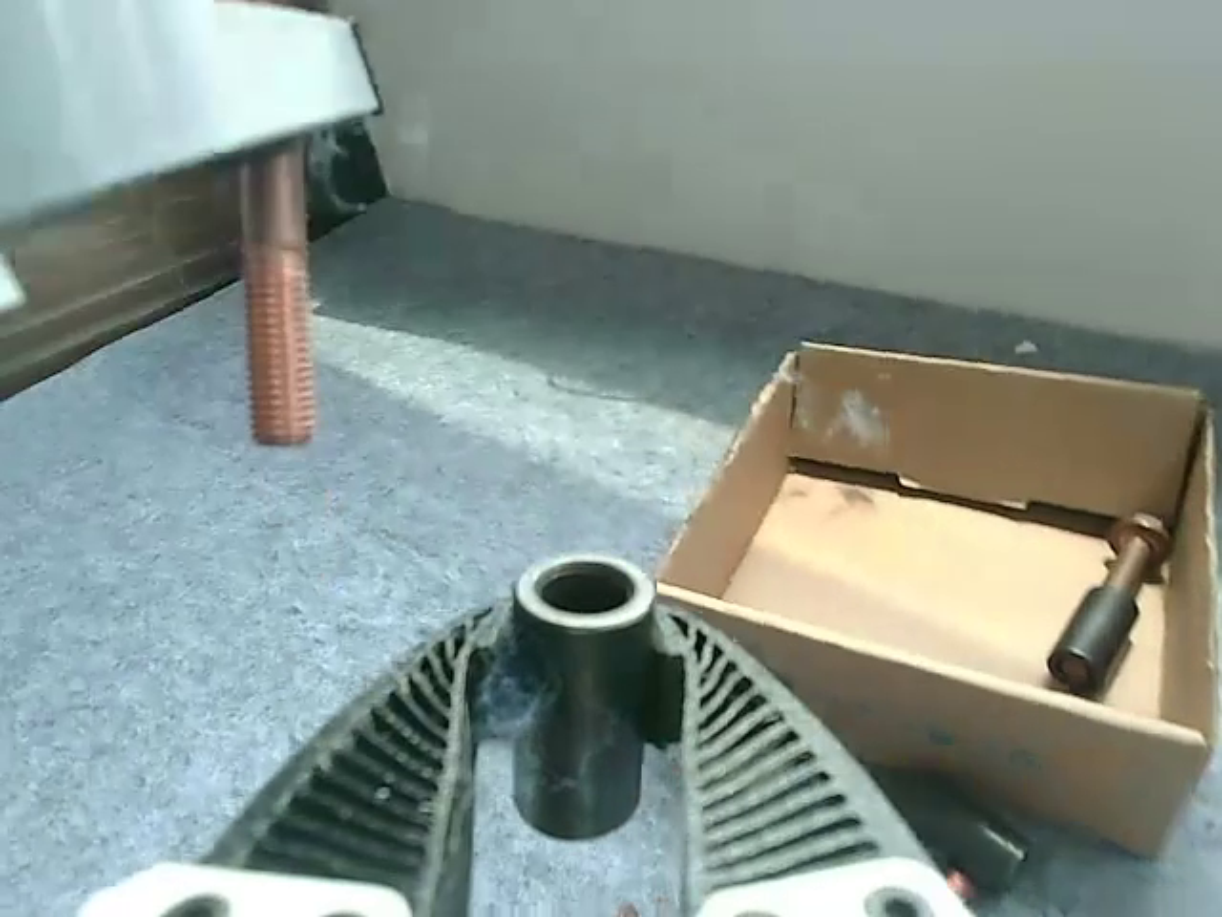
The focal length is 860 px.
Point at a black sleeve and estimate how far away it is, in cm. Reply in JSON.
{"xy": [579, 690], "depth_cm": 10.8}
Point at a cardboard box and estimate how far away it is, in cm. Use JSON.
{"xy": [917, 677], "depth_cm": 23.7}
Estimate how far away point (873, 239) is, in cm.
49.7
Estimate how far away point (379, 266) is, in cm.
65.2
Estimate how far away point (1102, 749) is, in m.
0.222
